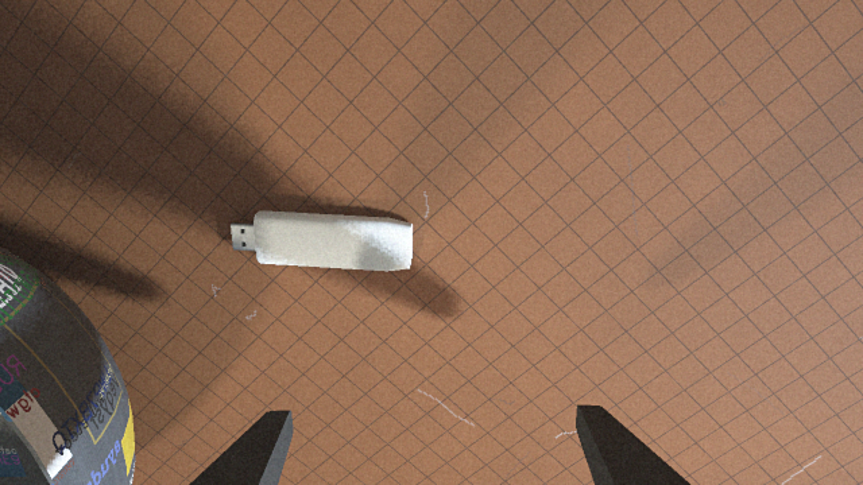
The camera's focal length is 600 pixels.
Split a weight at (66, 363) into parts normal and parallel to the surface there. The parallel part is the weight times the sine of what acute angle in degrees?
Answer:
79
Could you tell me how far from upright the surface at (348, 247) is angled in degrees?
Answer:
90
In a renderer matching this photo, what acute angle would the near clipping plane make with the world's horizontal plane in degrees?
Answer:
22
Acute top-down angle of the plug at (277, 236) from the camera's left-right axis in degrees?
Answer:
2
